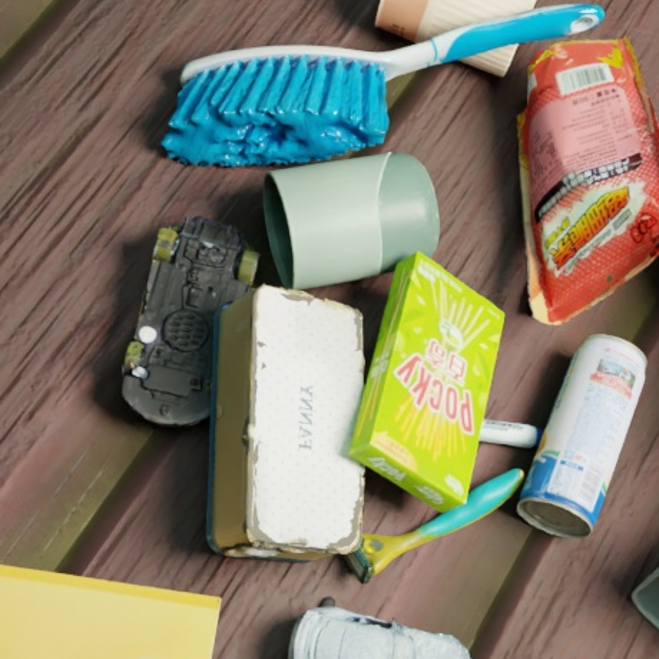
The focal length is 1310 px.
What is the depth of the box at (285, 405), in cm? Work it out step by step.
Edge pixels: (292, 290), (283, 559)
Actual size: about 17.2 cm
Apparent size = sqrt((292 - 283)^2 + (559 - 290)^2) = 269 px
Distance = focal length * actual size / apparent size = 1310 * 17.2 / 269 = 83.8 cm
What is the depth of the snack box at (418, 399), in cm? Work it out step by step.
Edge pixels: (458, 278), (407, 493)
Actual size: about 14.5 cm
Apparent size = sqrt((458 - 407)^2 + (493 - 278)^2) = 221 px
Distance = focal length * actual size / apparent size = 1310 * 14.5 / 221 = 86.0 cm
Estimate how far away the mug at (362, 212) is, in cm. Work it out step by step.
Edge pixels: (266, 233), (438, 205)
Actual size: about 12.1 cm
Apparent size = sqrt((438 - 266)^2 + (233 - 205)^2) = 174 px
Distance = focal length * actual size / apparent size = 1310 * 12.1 / 174 = 91.1 cm
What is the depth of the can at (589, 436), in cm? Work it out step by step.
Edge pixels: (620, 338), (547, 534)
Actual size: about 14.2 cm
Apparent size = sqrt((620 - 547)^2 + (534 - 338)^2) = 209 px
Distance = focal length * actual size / apparent size = 1310 * 14.2 / 209 = 89.0 cm
